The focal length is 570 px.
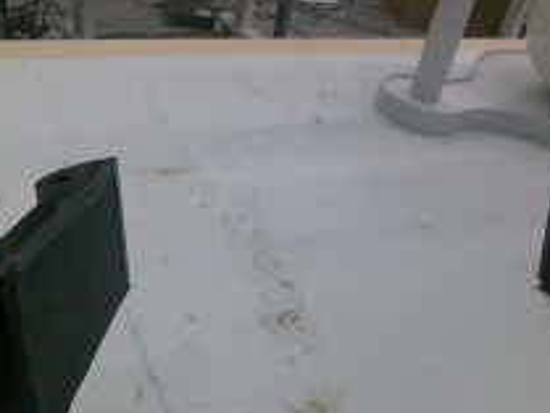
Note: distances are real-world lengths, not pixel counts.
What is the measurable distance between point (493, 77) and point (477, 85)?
0.094 feet

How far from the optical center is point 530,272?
0.260m

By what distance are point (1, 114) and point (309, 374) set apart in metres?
0.205

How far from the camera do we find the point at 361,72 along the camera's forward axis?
41.8cm

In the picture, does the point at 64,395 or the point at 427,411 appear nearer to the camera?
the point at 64,395

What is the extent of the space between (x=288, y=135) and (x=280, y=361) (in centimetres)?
15.7

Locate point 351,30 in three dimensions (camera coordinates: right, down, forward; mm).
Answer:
(342, -787, 2515)

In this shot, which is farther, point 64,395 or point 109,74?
point 109,74

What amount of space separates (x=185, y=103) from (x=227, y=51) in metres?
0.091

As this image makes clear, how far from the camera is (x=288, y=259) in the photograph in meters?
0.238

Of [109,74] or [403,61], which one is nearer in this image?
[109,74]

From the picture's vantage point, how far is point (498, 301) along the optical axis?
240 millimetres

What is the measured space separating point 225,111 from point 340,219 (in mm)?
107

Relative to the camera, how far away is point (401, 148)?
33.4cm

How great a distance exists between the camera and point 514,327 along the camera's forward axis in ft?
0.751

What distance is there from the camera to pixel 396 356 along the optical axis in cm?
20.7

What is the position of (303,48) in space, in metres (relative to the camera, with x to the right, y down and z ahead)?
(0.023, -0.121, 0.433)

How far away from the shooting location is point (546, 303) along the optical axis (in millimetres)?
244

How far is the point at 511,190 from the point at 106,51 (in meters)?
0.263

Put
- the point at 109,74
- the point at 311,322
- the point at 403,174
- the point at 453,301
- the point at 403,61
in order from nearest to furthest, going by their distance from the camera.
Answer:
the point at 311,322 < the point at 453,301 < the point at 403,174 < the point at 109,74 < the point at 403,61

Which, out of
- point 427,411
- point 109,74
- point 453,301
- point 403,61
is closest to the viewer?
point 427,411

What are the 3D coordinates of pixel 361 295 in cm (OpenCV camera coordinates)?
(3.5, 3.5, 22.8)

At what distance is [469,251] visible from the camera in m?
0.264
